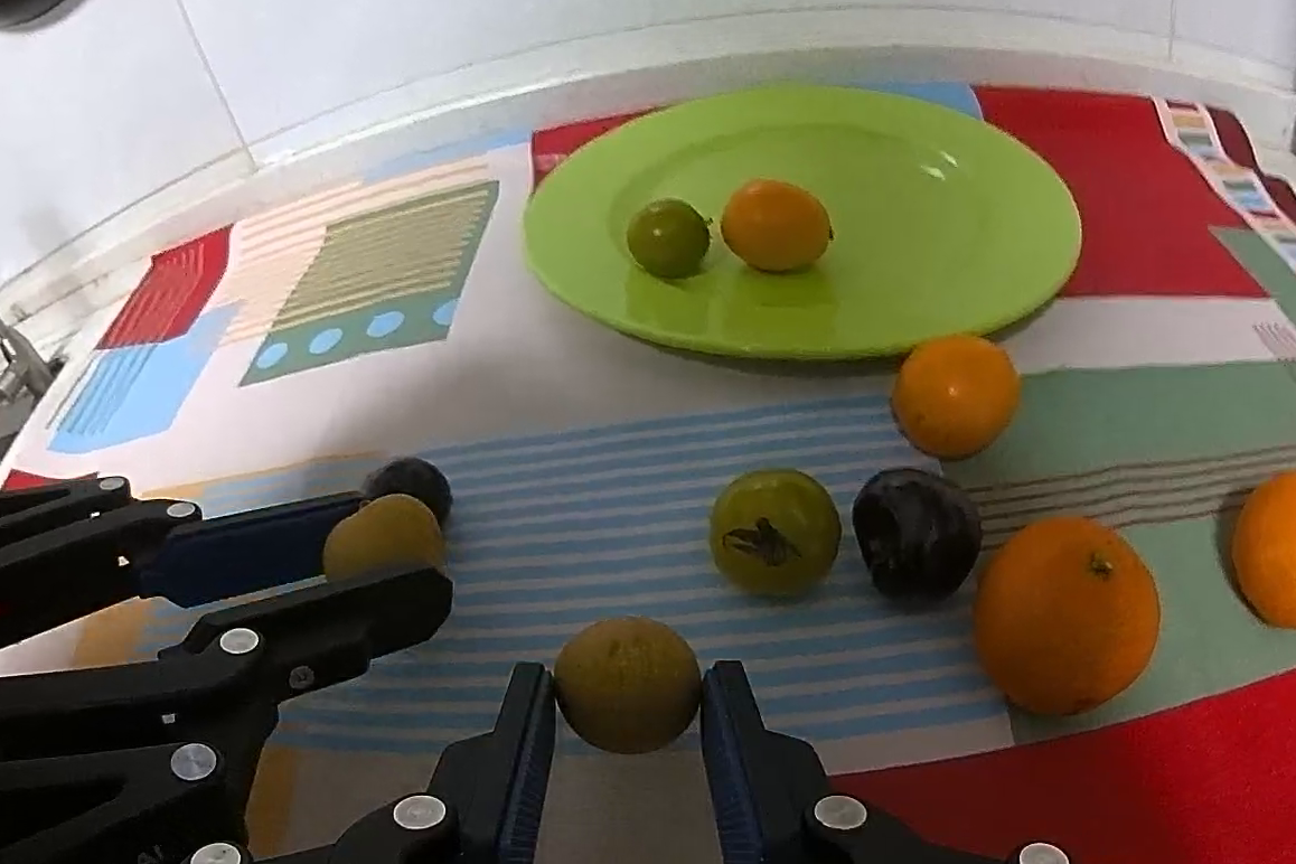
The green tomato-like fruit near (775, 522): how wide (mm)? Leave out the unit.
29
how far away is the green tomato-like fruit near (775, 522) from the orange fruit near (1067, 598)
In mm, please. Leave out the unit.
63
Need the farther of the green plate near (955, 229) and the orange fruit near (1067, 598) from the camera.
green plate
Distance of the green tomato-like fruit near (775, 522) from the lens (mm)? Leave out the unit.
142
